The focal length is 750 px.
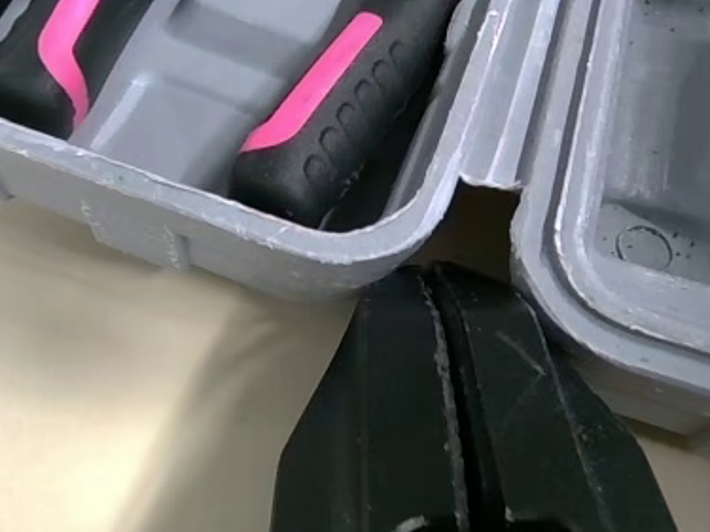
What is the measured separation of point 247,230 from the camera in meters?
0.08

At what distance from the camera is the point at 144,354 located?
0.09 meters

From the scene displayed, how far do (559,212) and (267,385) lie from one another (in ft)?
0.13

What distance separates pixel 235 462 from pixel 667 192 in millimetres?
66

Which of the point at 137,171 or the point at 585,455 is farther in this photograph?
the point at 137,171

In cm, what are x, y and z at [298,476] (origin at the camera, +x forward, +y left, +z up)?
(6.3, 0.5, -1.8)

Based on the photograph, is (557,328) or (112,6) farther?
(112,6)

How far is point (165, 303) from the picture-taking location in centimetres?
9.4

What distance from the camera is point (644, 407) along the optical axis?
0.271 ft

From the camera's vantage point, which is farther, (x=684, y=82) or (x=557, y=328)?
(x=684, y=82)

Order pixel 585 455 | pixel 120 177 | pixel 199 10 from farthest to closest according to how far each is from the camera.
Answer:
pixel 199 10, pixel 120 177, pixel 585 455

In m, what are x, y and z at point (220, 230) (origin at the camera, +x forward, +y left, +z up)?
(0.082, 0.015, 0.004)

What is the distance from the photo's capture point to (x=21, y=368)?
0.298ft

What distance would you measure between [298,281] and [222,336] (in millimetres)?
14

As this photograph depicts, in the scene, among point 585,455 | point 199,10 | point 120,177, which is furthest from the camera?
point 199,10

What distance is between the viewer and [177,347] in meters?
0.09

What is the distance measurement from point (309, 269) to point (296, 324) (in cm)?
1.4

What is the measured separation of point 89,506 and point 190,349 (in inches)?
0.81

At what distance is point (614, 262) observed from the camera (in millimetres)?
80

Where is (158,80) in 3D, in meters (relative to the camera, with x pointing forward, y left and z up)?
(0.103, 0.028, 0.026)

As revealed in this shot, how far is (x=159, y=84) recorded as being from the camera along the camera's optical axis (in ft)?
0.34

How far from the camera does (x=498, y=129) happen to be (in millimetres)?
90

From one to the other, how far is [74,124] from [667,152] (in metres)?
0.08
